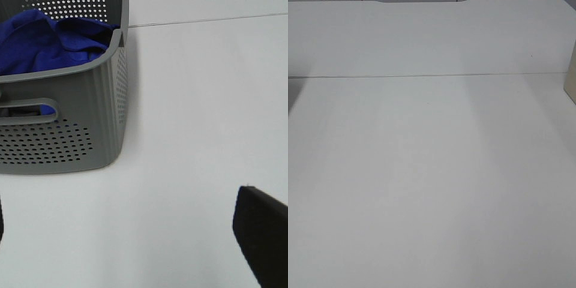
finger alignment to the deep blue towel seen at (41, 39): left by 0.12 m; up by 0.04 m
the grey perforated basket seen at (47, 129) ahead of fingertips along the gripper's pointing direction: 0.23 m
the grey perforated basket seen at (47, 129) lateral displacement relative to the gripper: left by 0.08 m
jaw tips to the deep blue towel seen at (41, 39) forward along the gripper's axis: 0.42 m
